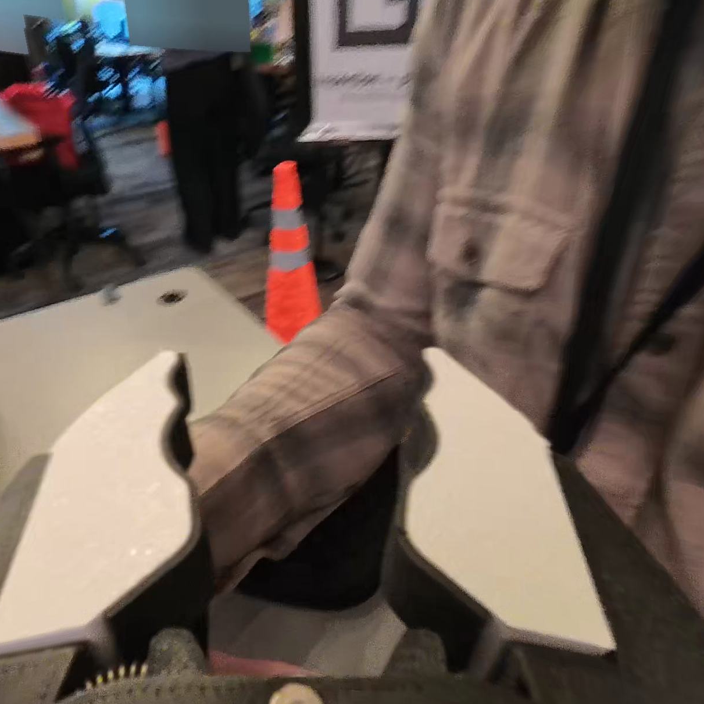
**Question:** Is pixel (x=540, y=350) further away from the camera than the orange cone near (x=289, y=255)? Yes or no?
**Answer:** No.

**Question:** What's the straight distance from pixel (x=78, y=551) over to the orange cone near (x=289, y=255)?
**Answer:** Estimated: 1413 mm.

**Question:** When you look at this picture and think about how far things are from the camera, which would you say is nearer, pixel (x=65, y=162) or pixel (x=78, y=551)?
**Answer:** Pixel (x=78, y=551) is the nearer one.

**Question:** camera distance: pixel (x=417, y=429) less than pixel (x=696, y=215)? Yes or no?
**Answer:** Yes.

